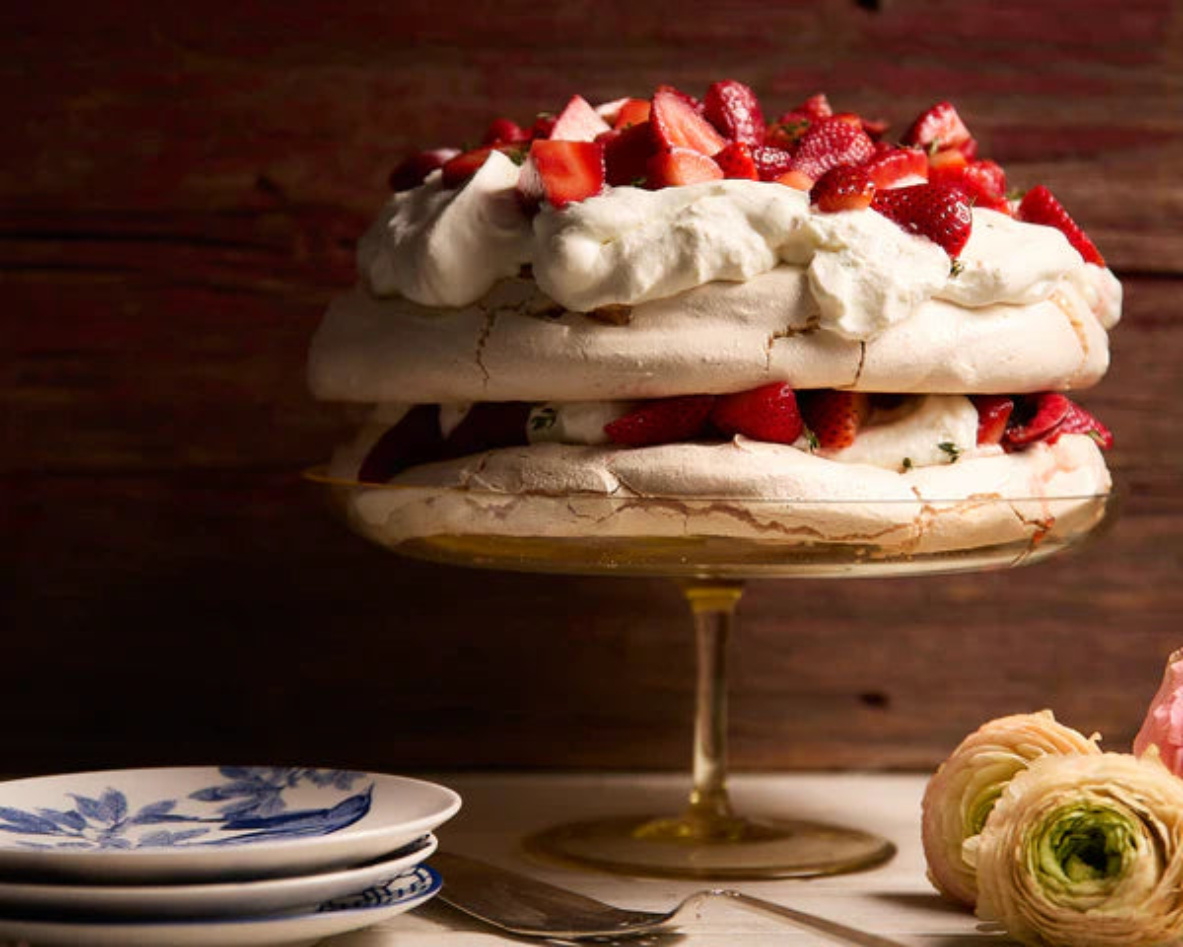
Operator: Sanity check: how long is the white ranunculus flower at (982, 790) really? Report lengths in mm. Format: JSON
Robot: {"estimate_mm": 58}
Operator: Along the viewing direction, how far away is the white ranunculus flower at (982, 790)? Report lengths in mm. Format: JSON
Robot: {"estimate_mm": 762}
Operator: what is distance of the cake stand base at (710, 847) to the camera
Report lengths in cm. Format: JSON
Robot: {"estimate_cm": 87}
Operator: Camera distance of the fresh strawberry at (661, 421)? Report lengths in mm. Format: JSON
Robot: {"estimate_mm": 787}
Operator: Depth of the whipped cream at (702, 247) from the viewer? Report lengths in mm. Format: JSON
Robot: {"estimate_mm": 774}
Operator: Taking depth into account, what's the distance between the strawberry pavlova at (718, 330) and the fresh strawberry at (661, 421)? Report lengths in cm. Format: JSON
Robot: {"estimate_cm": 3}
